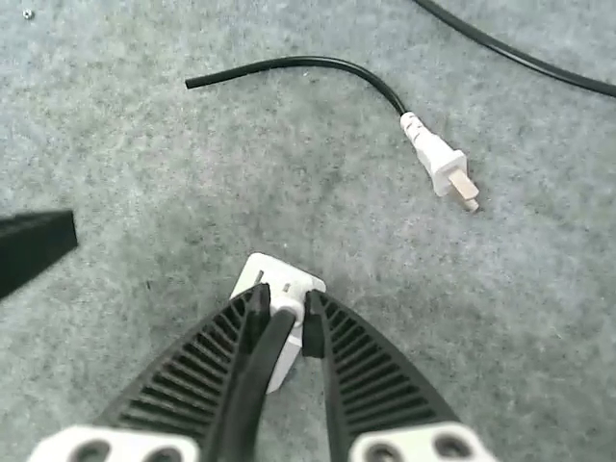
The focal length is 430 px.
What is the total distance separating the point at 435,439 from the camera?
7.5 cm

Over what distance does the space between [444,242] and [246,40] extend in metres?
0.147

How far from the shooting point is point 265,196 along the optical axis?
0.201 m

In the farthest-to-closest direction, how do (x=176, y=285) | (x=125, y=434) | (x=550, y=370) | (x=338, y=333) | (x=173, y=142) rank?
(x=173, y=142) → (x=176, y=285) → (x=550, y=370) → (x=338, y=333) → (x=125, y=434)

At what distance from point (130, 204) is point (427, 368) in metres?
0.154

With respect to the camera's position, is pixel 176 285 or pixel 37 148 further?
pixel 37 148

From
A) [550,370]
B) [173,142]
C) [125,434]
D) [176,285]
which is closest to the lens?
[125,434]

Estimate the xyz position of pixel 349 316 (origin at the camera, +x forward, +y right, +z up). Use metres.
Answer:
(0.114, 0.009, -0.022)

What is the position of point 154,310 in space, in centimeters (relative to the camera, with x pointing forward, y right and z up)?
(19.3, -7.2, -3.5)

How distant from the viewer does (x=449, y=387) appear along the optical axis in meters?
0.165

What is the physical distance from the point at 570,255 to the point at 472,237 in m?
0.038

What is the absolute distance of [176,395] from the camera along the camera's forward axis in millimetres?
86

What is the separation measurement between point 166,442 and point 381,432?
0.037 metres

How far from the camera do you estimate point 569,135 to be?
0.190 m

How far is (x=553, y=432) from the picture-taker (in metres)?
0.156

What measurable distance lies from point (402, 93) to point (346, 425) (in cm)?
16.6

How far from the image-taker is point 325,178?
20.0cm

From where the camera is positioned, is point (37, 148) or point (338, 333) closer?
point (338, 333)

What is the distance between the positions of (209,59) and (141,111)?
4.5 cm

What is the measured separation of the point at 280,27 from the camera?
0.230 meters

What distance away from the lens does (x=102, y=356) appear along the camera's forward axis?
0.190m

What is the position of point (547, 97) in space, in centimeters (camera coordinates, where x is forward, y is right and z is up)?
(19.7, 10.4, 6.0)

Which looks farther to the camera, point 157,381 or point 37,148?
point 37,148
